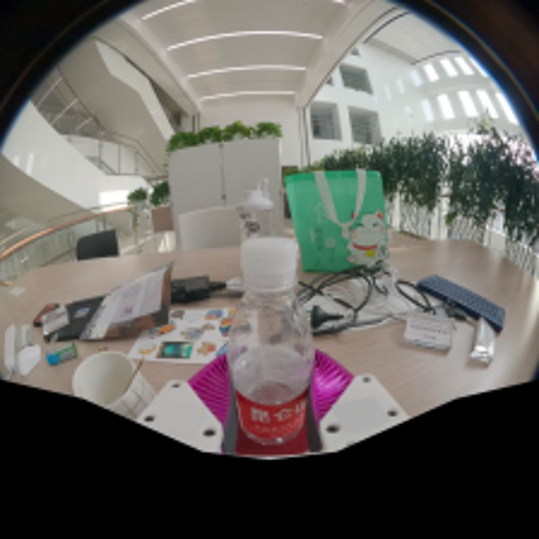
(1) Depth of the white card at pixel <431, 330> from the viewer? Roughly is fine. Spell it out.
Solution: twenty-four centimetres
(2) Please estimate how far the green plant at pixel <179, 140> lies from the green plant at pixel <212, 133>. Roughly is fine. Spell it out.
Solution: forty-nine centimetres
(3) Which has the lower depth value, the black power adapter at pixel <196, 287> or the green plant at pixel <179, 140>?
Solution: the black power adapter
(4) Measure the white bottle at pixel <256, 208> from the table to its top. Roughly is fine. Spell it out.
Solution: twenty centimetres
